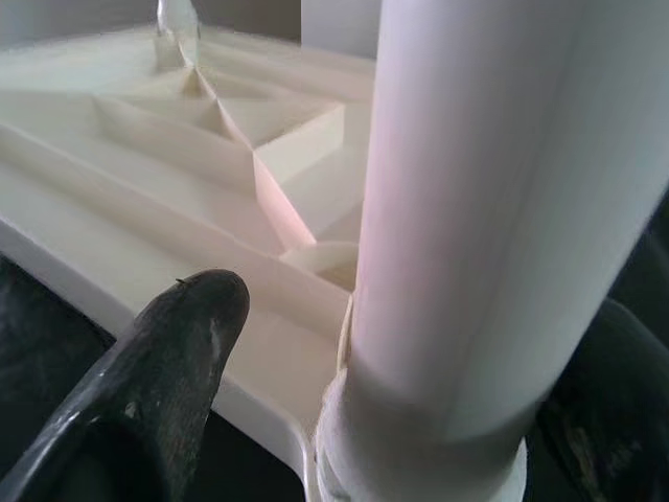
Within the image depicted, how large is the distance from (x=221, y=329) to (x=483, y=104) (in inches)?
2.31

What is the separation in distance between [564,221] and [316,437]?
63 mm

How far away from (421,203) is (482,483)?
0.052m

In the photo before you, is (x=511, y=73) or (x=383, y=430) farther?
(x=383, y=430)

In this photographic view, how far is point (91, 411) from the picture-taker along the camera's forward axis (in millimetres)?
55

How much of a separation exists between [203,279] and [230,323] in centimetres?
1.0

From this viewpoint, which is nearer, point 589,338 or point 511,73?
point 511,73

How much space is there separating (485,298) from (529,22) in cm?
3.1

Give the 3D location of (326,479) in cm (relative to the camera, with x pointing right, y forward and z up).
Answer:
(-0.2, 8.1, -4.5)

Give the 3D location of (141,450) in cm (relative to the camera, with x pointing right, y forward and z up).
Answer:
(-2.6, 5.7, -2.8)

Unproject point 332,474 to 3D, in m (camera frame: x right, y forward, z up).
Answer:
(0.000, 0.079, -0.043)

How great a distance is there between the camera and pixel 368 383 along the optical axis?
67 millimetres

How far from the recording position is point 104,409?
5.6 centimetres

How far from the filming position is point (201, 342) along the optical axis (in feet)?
0.235

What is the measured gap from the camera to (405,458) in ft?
0.228

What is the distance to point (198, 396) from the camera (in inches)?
2.65

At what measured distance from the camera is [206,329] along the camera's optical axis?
2.92 inches

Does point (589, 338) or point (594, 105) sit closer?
point (594, 105)

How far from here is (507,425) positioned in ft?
0.216

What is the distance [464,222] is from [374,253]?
1.3 cm

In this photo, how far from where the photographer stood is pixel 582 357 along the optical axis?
0.212 feet
